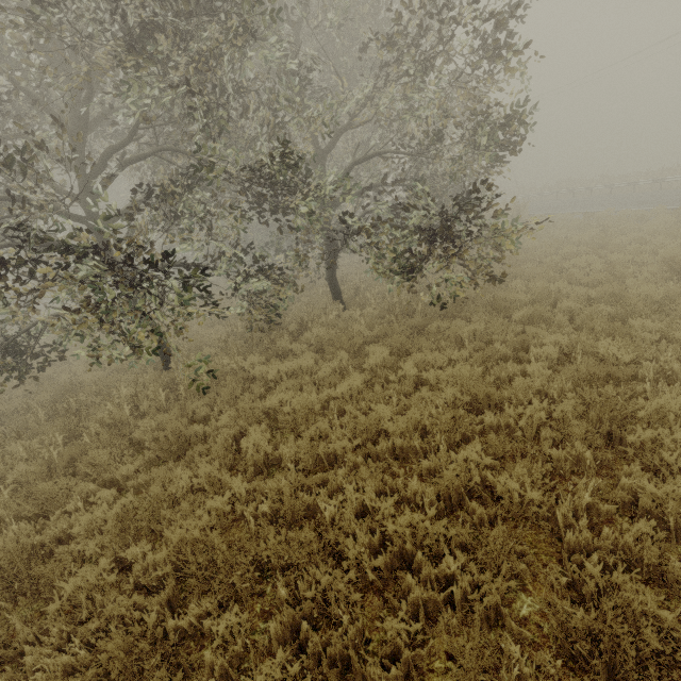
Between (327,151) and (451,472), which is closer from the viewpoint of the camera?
(451,472)

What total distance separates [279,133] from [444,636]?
9.80m

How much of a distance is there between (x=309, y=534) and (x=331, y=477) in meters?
1.05

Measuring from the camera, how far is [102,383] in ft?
33.5

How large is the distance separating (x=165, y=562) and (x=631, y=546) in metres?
4.95

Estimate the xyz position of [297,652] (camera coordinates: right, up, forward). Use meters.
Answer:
(-0.39, -2.79, 3.04)

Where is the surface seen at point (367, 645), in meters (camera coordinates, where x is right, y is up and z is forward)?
(0.25, -2.78, 3.10)

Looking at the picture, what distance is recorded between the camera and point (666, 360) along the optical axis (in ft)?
19.2

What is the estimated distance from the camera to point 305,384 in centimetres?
762

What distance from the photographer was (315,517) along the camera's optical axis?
4535 mm

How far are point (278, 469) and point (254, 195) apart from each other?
20.3ft

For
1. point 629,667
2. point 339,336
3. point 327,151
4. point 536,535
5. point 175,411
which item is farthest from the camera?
point 327,151

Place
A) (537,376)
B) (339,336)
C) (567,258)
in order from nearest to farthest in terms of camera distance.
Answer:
(537,376)
(339,336)
(567,258)

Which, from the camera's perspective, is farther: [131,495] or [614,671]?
[131,495]

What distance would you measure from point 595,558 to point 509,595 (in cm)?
85

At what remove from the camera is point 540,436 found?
502 centimetres

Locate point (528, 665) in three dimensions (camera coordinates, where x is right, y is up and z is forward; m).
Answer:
(1.52, -2.63, 2.76)

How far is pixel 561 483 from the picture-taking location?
426 centimetres

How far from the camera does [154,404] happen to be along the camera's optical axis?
26.1ft

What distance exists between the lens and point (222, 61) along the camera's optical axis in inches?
245

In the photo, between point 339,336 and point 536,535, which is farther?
point 339,336

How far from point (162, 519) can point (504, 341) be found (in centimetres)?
731

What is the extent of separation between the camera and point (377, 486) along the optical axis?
4.45m
